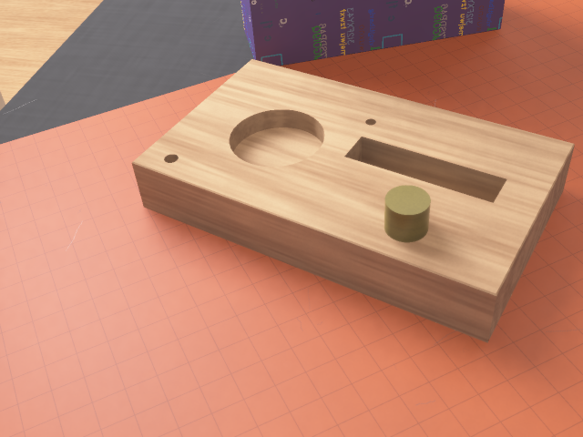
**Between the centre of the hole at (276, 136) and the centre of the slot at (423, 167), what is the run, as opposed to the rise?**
Approx. 6.7 cm.

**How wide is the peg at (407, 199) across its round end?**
Approx. 1.7 cm.

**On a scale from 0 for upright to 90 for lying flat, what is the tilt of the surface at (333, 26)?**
Approx. 0°.

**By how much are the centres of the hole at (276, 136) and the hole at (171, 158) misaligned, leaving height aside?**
Approx. 4.8 cm.

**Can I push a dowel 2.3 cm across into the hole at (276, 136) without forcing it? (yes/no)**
Yes.

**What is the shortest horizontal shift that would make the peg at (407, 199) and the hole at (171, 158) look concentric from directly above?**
Approx. 10.8 cm.

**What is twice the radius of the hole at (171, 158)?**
Approx. 0.6 cm.

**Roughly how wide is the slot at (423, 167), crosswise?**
Approx. 1.6 cm.

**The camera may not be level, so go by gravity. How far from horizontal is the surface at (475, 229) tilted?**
Approx. 0°.

